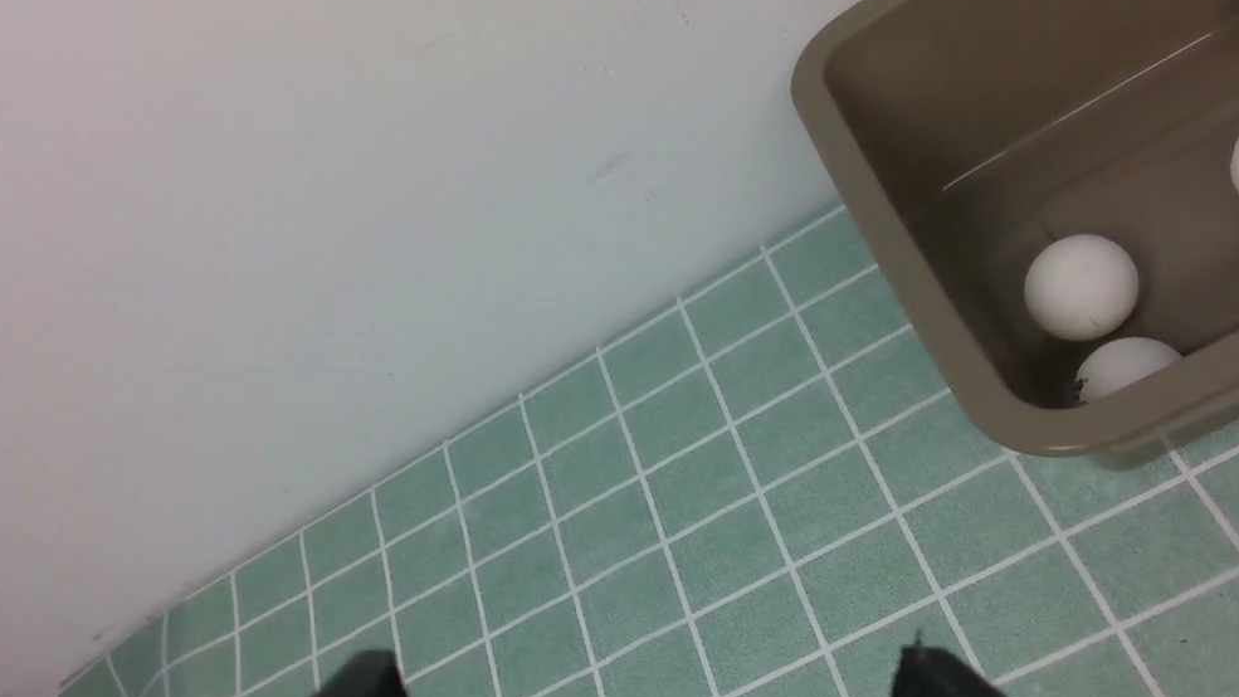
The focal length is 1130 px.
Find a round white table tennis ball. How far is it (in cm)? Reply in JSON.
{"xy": [1083, 271], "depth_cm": 42.6}
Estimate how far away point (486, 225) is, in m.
0.493
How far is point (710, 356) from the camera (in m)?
0.538
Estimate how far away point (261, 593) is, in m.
0.612
